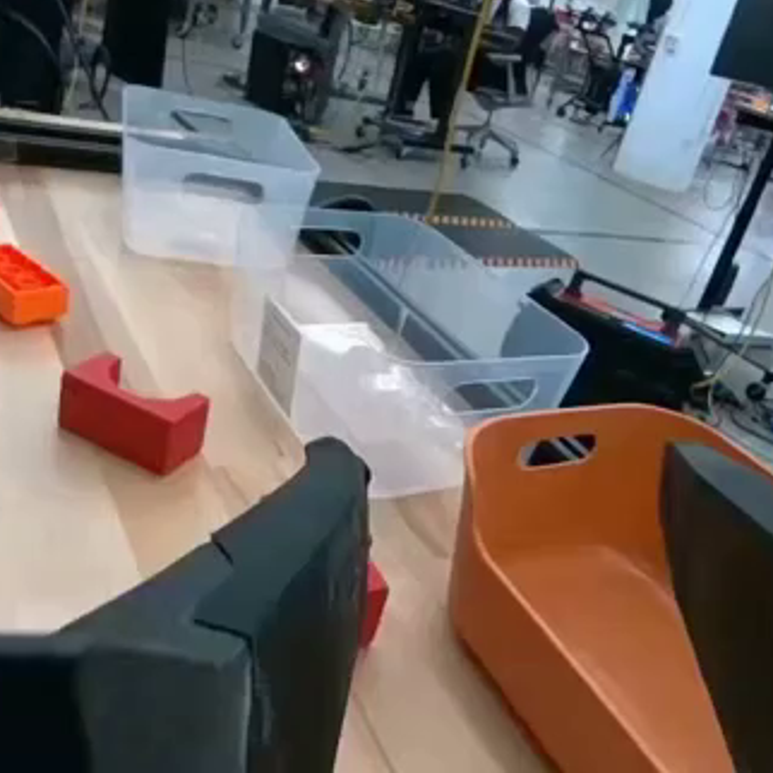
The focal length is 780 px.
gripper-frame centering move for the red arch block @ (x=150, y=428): Left: 0.138 m, then down: 0.098 m.
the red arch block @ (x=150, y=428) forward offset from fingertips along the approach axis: 0.214 m.
